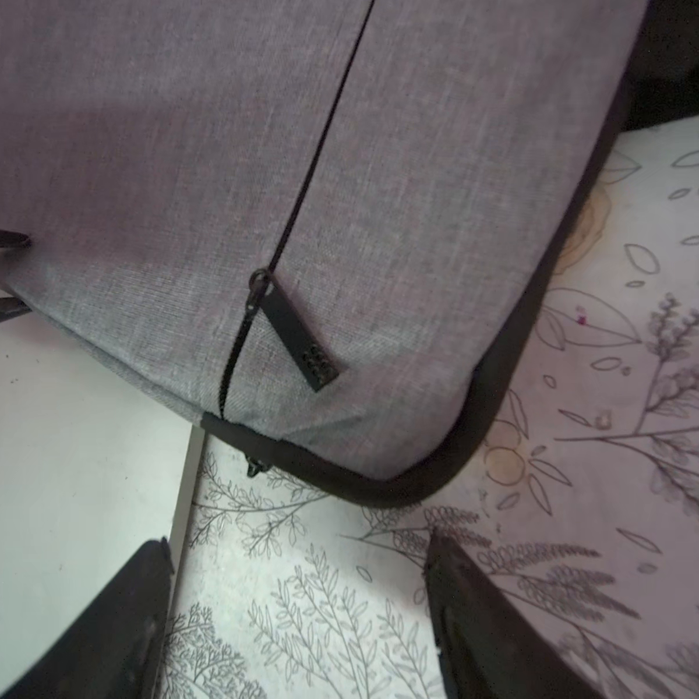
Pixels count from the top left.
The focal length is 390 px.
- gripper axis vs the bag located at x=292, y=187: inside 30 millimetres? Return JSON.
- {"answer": false}
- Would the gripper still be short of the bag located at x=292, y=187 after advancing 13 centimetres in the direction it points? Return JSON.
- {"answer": false}
